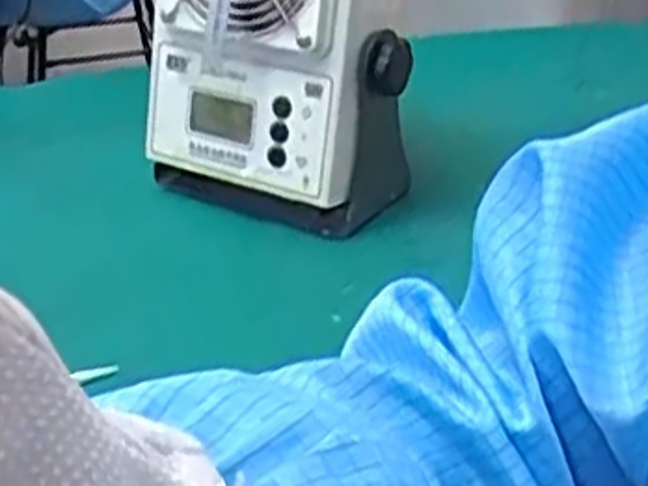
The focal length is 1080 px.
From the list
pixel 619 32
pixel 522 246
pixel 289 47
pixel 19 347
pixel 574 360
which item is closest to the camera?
pixel 19 347

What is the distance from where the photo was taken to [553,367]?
0.297 metres

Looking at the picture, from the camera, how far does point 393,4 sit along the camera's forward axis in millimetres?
683

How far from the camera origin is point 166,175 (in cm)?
75.8

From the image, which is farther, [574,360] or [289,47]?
[289,47]

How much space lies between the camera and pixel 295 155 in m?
0.679

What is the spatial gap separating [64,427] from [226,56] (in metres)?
0.546

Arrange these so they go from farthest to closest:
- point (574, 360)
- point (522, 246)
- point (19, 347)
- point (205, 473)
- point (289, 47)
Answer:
1. point (289, 47)
2. point (522, 246)
3. point (574, 360)
4. point (205, 473)
5. point (19, 347)

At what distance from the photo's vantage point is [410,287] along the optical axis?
352 millimetres

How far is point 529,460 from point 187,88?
18.60 inches

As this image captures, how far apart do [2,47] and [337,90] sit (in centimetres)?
226.7

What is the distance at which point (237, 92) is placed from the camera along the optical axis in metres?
0.690

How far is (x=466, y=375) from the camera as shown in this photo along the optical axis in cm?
31.5

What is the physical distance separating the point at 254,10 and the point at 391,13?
9.0 centimetres

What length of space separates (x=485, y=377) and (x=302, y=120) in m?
0.379

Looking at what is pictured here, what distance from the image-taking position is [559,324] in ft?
0.937

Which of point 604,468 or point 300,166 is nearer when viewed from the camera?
point 604,468

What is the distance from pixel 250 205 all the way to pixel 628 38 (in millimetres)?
477

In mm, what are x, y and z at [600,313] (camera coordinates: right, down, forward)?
(75, 19, 298)

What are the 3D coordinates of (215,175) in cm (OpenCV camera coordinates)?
(-7.3, -4.5, 72.4)

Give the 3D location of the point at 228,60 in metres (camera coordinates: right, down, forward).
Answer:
(-0.060, -0.114, 0.674)

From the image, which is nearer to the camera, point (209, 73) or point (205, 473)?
point (205, 473)

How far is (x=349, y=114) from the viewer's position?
672mm
